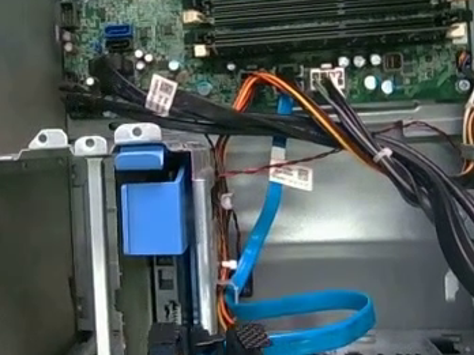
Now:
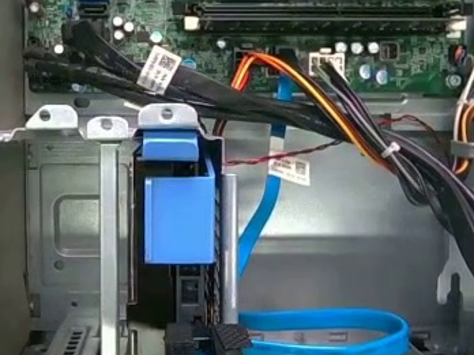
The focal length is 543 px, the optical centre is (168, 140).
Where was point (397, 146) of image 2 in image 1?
[388, 150]
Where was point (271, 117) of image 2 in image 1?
[270, 130]
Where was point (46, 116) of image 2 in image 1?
[44, 138]
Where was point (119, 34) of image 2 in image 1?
[140, 65]
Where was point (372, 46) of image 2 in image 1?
[374, 59]
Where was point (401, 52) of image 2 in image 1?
[405, 62]
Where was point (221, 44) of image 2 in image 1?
[231, 67]
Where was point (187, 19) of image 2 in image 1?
[197, 47]
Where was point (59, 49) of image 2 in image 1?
[90, 81]
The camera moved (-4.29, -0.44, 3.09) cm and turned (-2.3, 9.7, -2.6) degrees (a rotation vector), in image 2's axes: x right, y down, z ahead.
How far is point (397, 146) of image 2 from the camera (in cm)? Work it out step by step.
In image 1: (388, 150)
Lens distortion: small
With the camera's turn undone = (388, 150) rotated by (2.3, -9.7, 2.6) degrees = (287, 136)
Parallax in x = 287 - 397 = -110 px
Pixels from centre = 287 - 168 = 119 px
Depth = (focal length * move right - pixels from centre * move ahead) / parallax = (543 * (-4.29) - 119 * 3.09) / (-110) = (-2329.47 - 367.71) / (-110) = -2697.18 / (-110) = 24.5 cm
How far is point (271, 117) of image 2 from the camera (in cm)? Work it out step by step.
In image 1: (270, 130)
Lens distortion: small
With the camera's turn undone = (270, 130) rotated by (2.3, -9.7, 2.6) degrees = (178, 111)
Parallax in x = 178 - 271 = -93 px
Pixels from centre = 178 - 168 = 10 px
Depth = (focal length * move right - pixels from centre * move ahead) / parallax = (543 * (-4.29) - 10 * 3.09) / (-93) = (-2329.47 - 30.9) / (-93) = -2360.37 / (-93) = 25.4 cm
